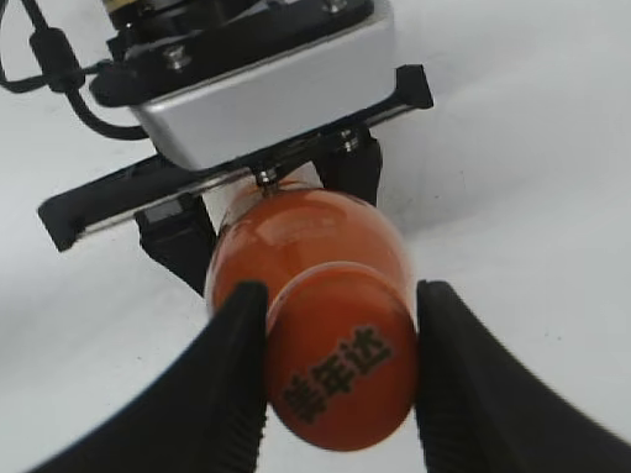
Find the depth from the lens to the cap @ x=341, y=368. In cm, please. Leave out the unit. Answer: 10.5
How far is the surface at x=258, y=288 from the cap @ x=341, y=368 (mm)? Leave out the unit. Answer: 22
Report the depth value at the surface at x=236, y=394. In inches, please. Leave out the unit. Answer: 3.5
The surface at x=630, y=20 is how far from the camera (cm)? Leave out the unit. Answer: 35.8
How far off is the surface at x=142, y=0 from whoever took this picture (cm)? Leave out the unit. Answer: 20.3
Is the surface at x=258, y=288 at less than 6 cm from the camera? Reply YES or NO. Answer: NO
